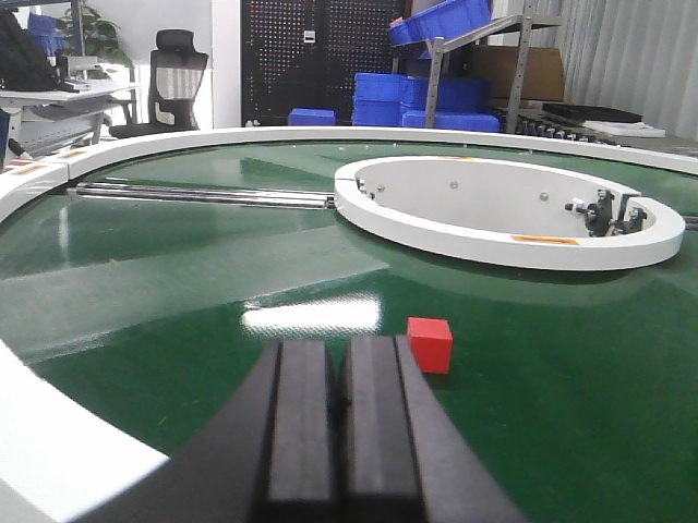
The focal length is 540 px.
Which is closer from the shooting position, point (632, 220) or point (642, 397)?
point (642, 397)

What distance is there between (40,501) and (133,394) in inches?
5.72

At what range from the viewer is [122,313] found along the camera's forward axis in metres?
0.539

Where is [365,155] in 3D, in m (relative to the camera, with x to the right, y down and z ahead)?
(0.077, -0.228, 1.444)

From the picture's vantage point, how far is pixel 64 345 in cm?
47.4

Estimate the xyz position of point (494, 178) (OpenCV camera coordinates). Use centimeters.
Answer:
(35.7, -14.2, 123.3)

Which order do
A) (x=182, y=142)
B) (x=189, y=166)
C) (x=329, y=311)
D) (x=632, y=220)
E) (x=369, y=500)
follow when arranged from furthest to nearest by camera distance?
(x=182, y=142), (x=189, y=166), (x=632, y=220), (x=329, y=311), (x=369, y=500)

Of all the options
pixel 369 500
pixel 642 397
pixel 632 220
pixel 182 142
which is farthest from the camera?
pixel 182 142

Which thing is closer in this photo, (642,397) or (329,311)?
(642,397)

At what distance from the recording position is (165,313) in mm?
544

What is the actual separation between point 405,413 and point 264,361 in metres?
0.030

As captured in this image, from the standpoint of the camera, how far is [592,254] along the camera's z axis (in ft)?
2.238

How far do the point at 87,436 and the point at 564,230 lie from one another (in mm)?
1015

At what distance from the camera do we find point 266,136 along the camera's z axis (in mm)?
1549

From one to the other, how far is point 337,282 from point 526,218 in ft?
2.362

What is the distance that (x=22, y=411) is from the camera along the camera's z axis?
31.9 centimetres

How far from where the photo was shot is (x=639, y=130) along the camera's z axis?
250.6cm

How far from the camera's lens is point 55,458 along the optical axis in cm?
29.3

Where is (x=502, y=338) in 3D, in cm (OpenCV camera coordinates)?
(15.8, 9.4, 52.0)

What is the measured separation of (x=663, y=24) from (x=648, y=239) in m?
2.767

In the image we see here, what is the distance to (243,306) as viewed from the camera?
565 mm

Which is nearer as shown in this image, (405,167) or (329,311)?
(329,311)

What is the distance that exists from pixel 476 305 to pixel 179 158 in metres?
0.884
